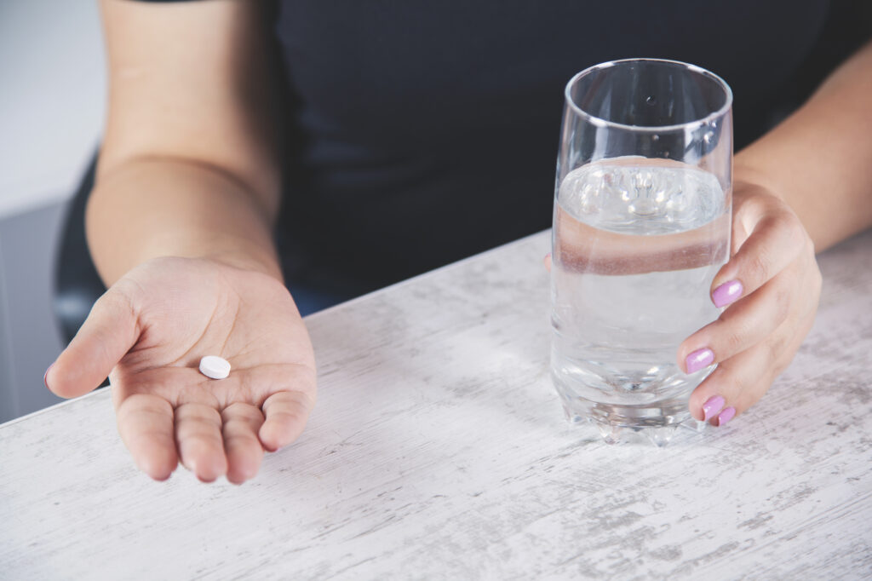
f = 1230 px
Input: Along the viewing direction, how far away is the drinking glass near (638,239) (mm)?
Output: about 463 millimetres
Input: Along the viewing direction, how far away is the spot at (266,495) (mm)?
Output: about 482 millimetres
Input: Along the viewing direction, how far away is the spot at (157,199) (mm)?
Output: about 670 millimetres
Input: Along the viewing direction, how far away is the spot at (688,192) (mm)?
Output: about 464 millimetres
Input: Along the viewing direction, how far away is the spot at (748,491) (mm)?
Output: about 476 millimetres
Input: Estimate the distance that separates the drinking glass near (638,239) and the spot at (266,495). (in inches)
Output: about 6.9 inches
